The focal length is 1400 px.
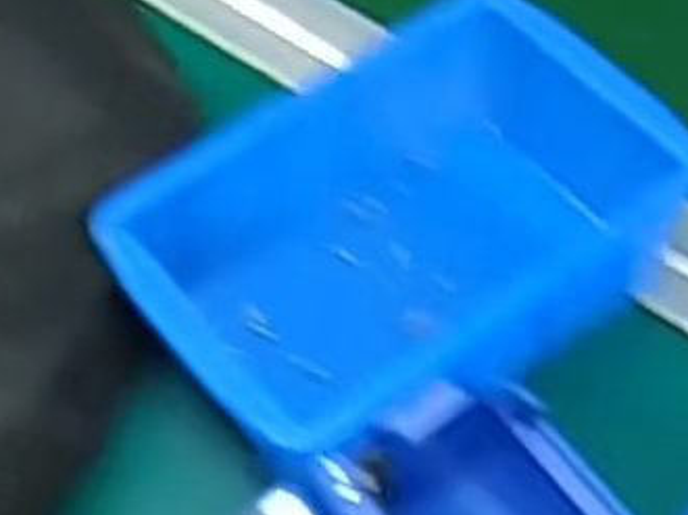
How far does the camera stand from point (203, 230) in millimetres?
403

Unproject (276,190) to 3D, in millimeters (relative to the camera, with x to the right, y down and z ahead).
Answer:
(-20, -20, 414)

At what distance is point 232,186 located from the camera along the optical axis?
40.5 centimetres

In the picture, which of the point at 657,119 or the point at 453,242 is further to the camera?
the point at 453,242

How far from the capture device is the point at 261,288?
1.365 feet

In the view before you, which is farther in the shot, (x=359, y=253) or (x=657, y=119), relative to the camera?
(x=359, y=253)

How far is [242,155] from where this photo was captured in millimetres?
404

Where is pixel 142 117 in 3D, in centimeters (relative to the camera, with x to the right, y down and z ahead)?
(-5.8, -4.0, 40.9)

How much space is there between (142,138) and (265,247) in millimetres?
48

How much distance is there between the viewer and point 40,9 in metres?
0.426

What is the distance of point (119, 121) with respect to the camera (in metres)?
0.407

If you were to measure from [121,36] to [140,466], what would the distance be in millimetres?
134

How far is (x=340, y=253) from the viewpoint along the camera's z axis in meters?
0.425

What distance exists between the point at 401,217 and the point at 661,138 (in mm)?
88

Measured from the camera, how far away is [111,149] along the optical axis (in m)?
0.401

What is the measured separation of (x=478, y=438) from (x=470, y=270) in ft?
0.211

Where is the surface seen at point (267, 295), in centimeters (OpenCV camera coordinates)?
(-2.3, 1.1, 41.6)

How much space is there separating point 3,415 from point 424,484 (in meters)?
0.114

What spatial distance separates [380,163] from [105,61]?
0.290ft

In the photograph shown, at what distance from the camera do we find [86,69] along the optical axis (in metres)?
0.414
